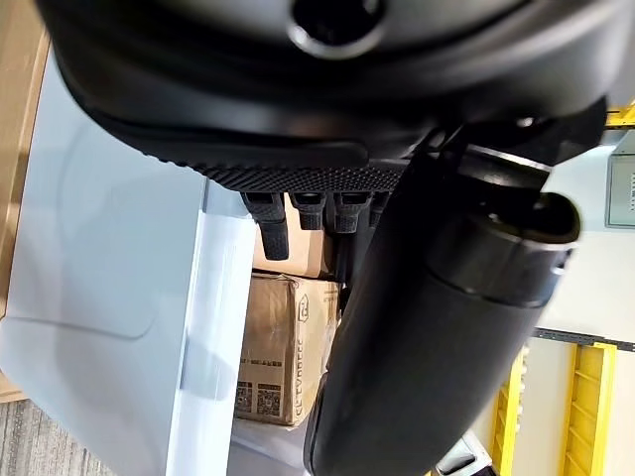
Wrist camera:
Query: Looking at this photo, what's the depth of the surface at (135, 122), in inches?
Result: Approx. 2.4 inches
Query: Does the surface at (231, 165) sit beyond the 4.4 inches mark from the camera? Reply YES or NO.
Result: NO
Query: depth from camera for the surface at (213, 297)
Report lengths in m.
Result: Approx. 0.161 meters
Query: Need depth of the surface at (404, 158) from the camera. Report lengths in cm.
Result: Approx. 6.8 centimeters
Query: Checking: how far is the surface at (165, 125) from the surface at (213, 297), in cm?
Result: Approx. 11.6 centimeters
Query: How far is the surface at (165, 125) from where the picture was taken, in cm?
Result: Approx. 6.1 centimeters
